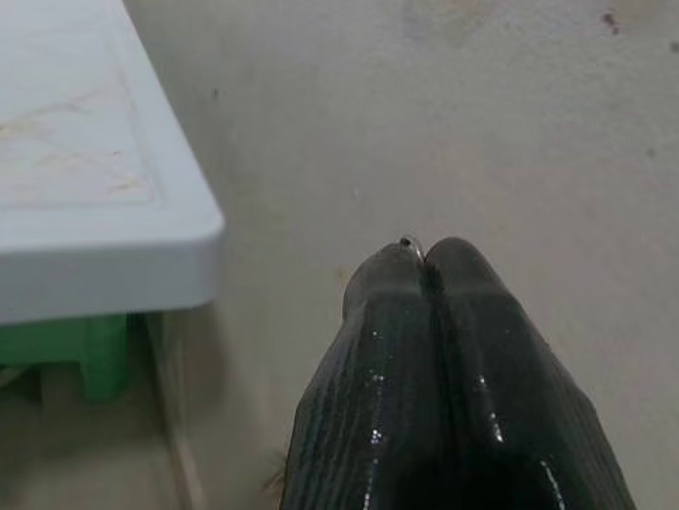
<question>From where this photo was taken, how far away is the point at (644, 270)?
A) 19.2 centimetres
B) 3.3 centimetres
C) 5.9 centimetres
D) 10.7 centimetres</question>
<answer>A</answer>
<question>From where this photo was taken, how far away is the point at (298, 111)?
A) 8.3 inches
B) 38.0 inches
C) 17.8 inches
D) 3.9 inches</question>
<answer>C</answer>
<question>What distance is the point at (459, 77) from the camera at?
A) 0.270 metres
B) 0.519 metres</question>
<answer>A</answer>
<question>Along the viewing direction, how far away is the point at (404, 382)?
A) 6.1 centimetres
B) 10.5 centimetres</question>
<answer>A</answer>
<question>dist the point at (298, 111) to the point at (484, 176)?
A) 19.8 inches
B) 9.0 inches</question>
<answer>B</answer>
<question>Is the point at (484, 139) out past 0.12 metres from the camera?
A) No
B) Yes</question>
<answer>B</answer>
